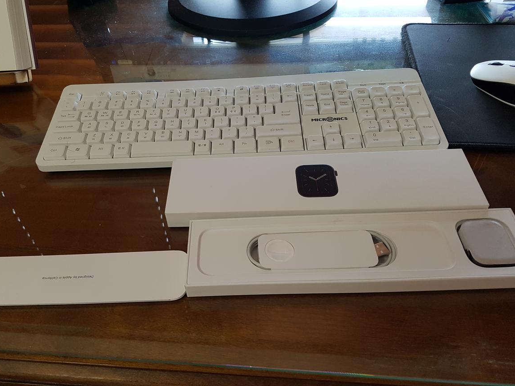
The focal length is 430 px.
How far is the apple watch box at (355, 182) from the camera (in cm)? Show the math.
Endpoints: (166, 196), (476, 178)
Physical span ≈ 30.8 cm
Span in pixels = sqrt((476 - 166)^2 + (196 - 178)^2) = 311 px
Depth = focal length * physical span / span in pixels = 430 * 30.8 / 311 = 42.6 cm
